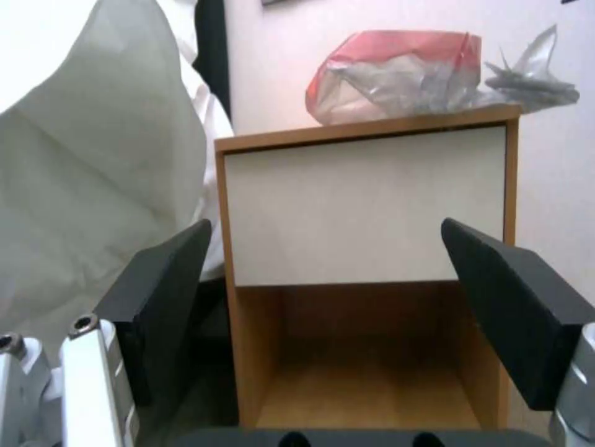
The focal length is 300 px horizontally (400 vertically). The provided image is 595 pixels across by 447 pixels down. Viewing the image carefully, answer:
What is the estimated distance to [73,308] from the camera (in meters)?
0.24

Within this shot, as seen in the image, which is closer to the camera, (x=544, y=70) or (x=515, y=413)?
(x=544, y=70)

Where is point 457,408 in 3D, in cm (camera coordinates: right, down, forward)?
(27.5, 23.7, 52.2)

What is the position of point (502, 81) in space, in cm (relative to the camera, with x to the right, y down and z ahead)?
(24.8, -13.0, 36.6)

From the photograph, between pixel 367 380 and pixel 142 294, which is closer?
pixel 142 294

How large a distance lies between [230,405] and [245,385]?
0.24m

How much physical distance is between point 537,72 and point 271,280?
15.47 inches

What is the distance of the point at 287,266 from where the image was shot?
43.6 cm

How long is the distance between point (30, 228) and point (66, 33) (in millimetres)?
117

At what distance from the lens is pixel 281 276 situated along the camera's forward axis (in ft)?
1.44

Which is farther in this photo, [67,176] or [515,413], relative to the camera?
[515,413]

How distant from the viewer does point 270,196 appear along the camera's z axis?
42.4 cm

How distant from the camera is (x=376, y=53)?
1.064ft

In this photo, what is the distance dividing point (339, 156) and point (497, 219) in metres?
0.21

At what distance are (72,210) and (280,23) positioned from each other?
60.4 centimetres

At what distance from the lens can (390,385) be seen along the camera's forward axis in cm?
58.8

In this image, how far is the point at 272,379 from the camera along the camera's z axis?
2.063ft

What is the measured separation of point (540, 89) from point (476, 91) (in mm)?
96

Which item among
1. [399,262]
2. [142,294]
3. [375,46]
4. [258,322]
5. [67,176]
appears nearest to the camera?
[142,294]

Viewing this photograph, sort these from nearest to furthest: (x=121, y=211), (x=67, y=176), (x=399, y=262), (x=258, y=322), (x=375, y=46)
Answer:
(x=67, y=176) < (x=121, y=211) < (x=375, y=46) < (x=399, y=262) < (x=258, y=322)

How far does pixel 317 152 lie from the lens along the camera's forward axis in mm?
402

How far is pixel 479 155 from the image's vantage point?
373mm

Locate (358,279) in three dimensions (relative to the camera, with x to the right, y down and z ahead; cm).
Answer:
(8.4, 5.7, 42.2)
